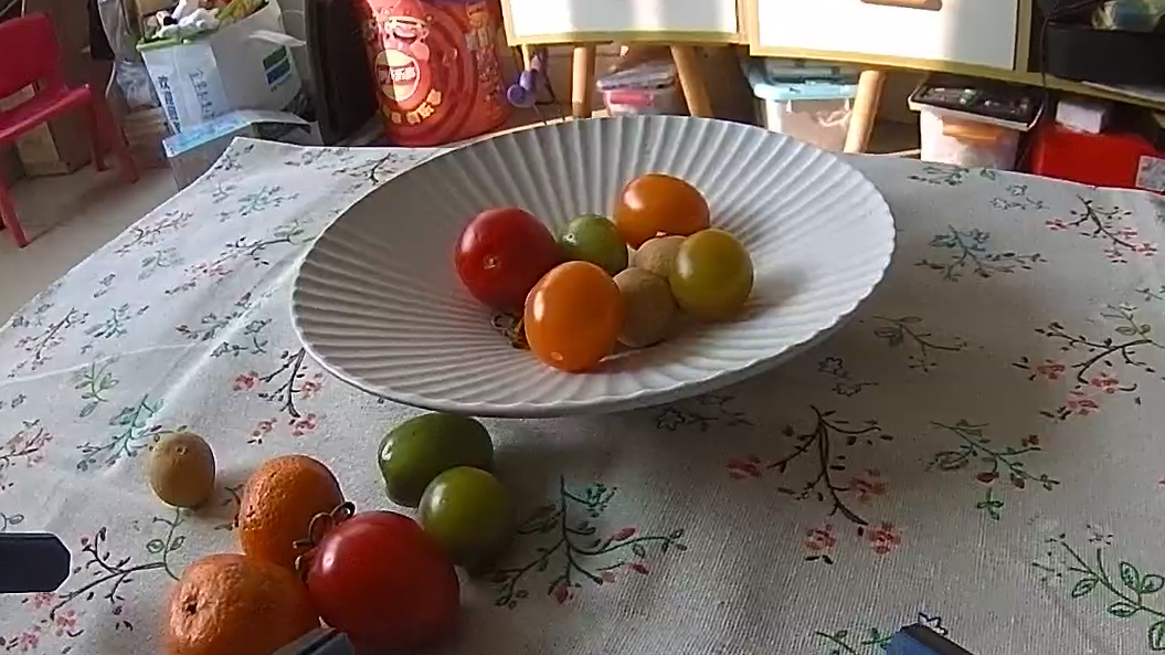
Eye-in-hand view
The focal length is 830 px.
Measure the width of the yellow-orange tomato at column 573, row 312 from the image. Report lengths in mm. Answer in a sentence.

It measures about 32 millimetres.

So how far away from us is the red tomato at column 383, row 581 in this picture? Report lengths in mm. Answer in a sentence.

I'd estimate 182 millimetres.

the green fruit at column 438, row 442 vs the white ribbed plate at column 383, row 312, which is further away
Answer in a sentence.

That would be the white ribbed plate.

